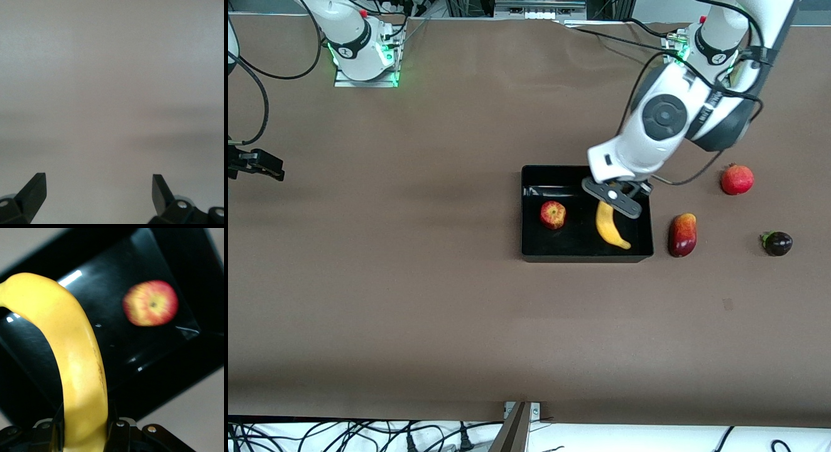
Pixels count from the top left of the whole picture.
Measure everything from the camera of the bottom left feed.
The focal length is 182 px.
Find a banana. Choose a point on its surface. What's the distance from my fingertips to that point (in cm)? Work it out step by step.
Where the fingertips would meet: pixel (89, 410), depth: about 16.4 cm
Banana: pixel (76, 363), depth: about 11.9 cm
Forward = object depth - fingertip depth = 11.9 - 16.4 = -4.5 cm
Right of the fingertips: about -0.5 cm
Down from the fingertips: about -4.8 cm
Total distance = sqrt(forward^2 + right^2 + down^2) = sqrt((-4.5)^2 + (-0.5)^2 + (-4.8)^2) = 6.6 cm
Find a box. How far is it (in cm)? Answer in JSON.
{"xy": [201, 274], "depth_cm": 25.1}
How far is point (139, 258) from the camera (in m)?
0.29
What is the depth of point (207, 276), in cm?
24.5
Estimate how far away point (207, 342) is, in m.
0.29
